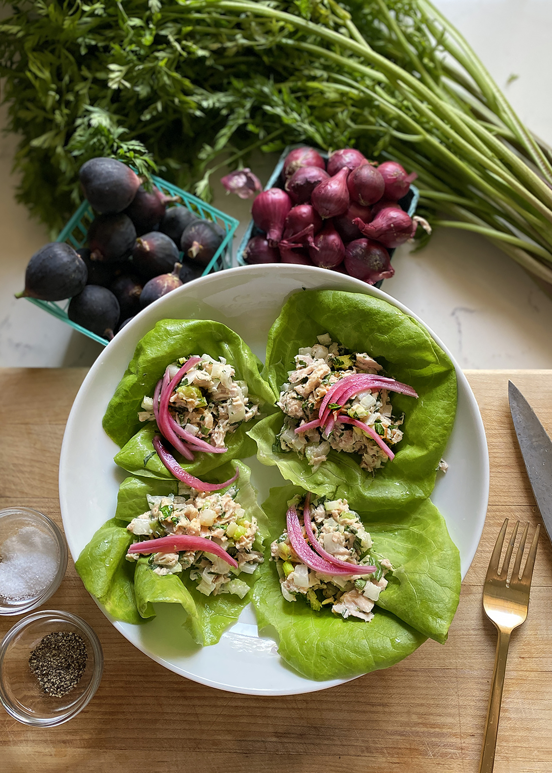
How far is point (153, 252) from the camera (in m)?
0.640
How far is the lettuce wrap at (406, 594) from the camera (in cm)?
56.5
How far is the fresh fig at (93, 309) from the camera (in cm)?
63.2
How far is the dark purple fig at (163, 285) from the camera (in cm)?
62.9
